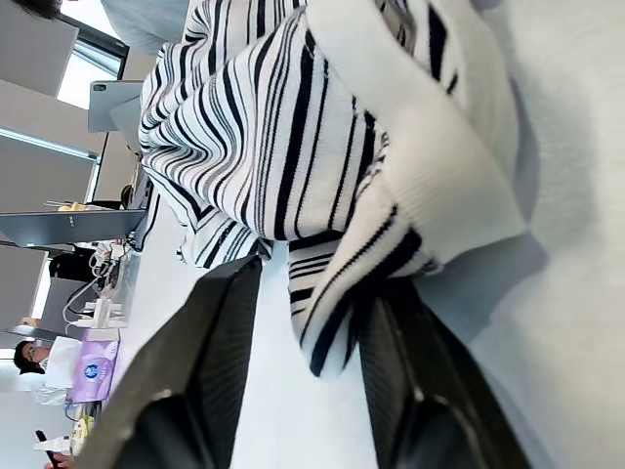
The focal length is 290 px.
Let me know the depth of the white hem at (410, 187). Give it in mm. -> 62
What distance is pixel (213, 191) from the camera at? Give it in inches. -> 5.3
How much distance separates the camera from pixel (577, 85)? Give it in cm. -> 7.0
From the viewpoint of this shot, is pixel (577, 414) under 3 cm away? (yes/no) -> no
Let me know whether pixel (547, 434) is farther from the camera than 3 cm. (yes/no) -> yes
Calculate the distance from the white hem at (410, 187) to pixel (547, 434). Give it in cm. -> 6.1
